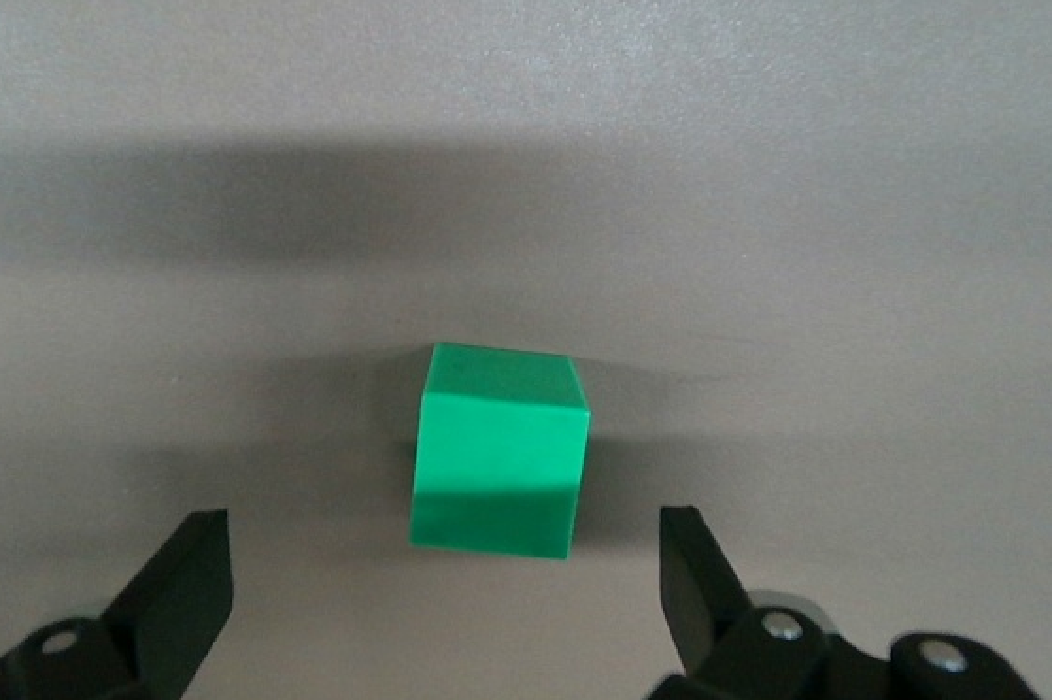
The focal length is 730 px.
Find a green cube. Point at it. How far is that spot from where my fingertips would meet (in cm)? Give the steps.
Where the fingertips would meet: at (445, 521), depth: about 16.4 cm
Green cube: at (499, 448), depth: about 14.1 cm
Forward = object depth - fingertip depth = 14.1 - 16.4 = -2.3 cm
Right of the fingertips: about 1.2 cm
Down from the fingertips: about -2.3 cm
Distance = sqrt(forward^2 + right^2 + down^2) = sqrt((-2.3)^2 + 1.2^2 + (-2.3)^2) = 3.5 cm
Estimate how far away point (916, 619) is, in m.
0.192
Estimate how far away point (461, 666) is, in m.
0.194
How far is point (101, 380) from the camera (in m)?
0.177
